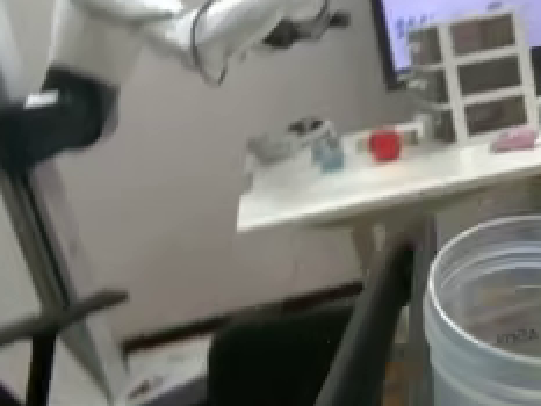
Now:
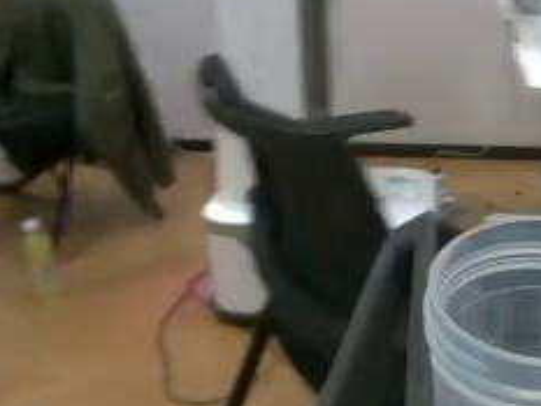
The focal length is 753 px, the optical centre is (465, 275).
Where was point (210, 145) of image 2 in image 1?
hidden
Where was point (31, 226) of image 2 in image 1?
out of view
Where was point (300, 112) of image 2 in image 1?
[43, 317]
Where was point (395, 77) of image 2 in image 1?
[185, 255]
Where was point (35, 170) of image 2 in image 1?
out of view
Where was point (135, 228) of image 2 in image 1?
out of view
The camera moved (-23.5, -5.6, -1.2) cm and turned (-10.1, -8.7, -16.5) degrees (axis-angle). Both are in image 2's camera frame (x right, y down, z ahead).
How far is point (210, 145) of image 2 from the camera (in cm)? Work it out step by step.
Same point in image 1: hidden, so can't triangulate
Depth by eye ≈ 310.4 cm
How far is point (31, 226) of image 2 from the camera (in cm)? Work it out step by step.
Same point in image 1: out of view, so can't triangulate
Depth by eye ≈ 191.6 cm
